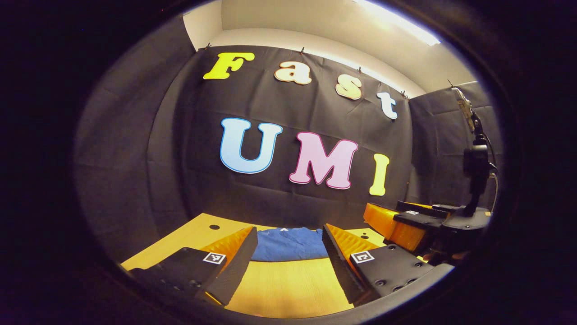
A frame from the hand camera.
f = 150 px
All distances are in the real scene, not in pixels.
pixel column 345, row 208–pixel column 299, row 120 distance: 648 millimeters
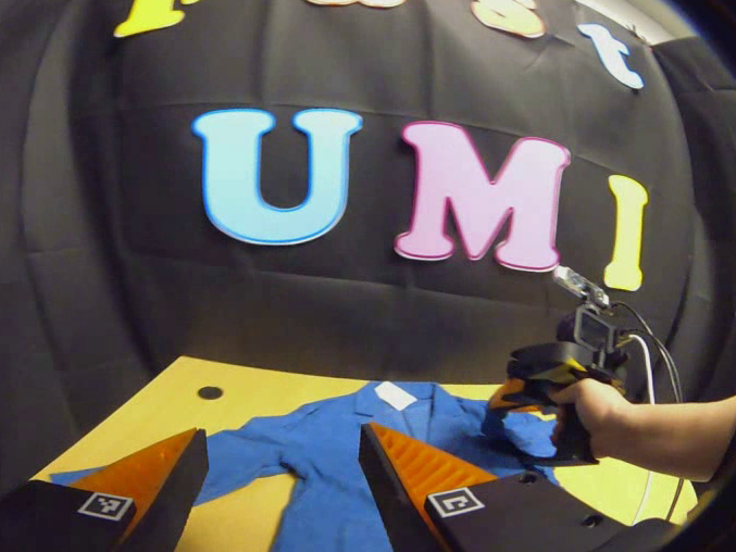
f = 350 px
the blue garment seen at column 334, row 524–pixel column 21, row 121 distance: 1098 millimeters
